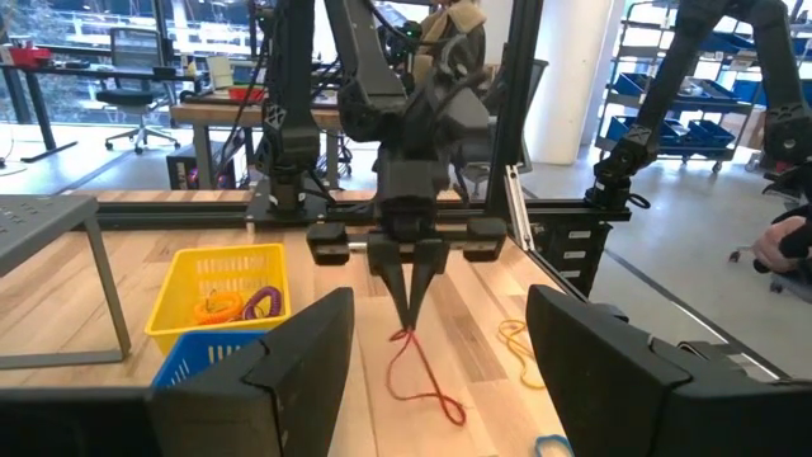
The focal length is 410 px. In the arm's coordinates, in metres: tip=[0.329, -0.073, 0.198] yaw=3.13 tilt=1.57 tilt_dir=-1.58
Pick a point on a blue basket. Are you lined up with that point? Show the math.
Blue basket: pixel (201, 348)
Spot straight below the gripper: below the image
Gap right in the image ≈ -0.168 m
Gap up in the image ≈ 0.175 m
Image right, in the arm's axes = (cos(yaw), sin(yaw)) = (cos(3.13), sin(3.13)) = (-1.000, 0.012)
Image up, in the arm's axes = (-sin(yaw), cos(yaw)) = (-0.012, -1.000)
Move = gap right × image right + gap up × image up = -0.168 × (-1.000, 0.012) + 0.175 × (-0.012, -1.000) = (0.166, -0.177) m
Target = tip + move = (0.329, -0.073) + (0.166, -0.177) = (0.495, -0.250) m
Distance to move = √(0.166² + (-0.177)²) = 0.243 m
Lined up (within 0.02 m)? 0.243 ≥ 0.02, so no
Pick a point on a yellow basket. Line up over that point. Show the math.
Yellow basket: pixel (241, 268)
Spot straight below the gripper: below the image
Gap right in the image ≈ -0.194 m
Gap up in the image ≈ 0.326 m
Image right, in the arm's axes = (cos(yaw), sin(yaw)) = (cos(3.13), sin(3.13)) = (-1.000, 0.012)
Image up, in the arm's axes = (-sin(yaw), cos(yaw)) = (-0.012, -1.000)
Move = gap right × image right + gap up × image up = -0.194 × (-1.000, 0.012) + 0.326 × (-0.012, -1.000) = (0.190, -0.328) m
Target = tip + move = (0.329, -0.073) + (0.190, -0.328) = (0.519, -0.401) m
Distance to move = √(0.190² + (-0.328)²) = 0.379 m
Lined up before the move (within 0.02 m)? 0.379 ≥ 0.02, so no
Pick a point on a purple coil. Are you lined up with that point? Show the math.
Purple coil: pixel (269, 292)
Spot straight below the gripper: below the image
Gap right in the image ≈ -0.146 m
Gap up in the image ≈ 0.275 m
Image right, in the arm's axes = (cos(yaw), sin(yaw)) = (cos(3.13), sin(3.13)) = (-1.000, 0.012)
Image up, in the arm's axes = (-sin(yaw), cos(yaw)) = (-0.012, -1.000)
Move = gap right × image right + gap up × image up = -0.146 × (-1.000, 0.012) + 0.275 × (-0.012, -1.000) = (0.143, -0.277) m
Target = tip + move = (0.329, -0.073) + (0.143, -0.277) = (0.472, -0.350) m
Distance to move = √(0.143² + (-0.277)²) = 0.312 m
Lined up (within 0.02 m)? 0.312 ≥ 0.02, so no
